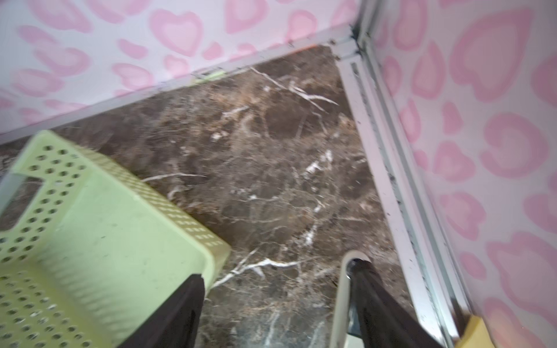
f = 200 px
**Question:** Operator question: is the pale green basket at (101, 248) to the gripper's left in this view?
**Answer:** yep

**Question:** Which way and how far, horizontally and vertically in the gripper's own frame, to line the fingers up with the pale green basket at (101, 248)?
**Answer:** The gripper should go 27.1 centimetres left and 14.1 centimetres down.

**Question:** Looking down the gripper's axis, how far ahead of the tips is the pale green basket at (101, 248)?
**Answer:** Estimated 15.6 centimetres.

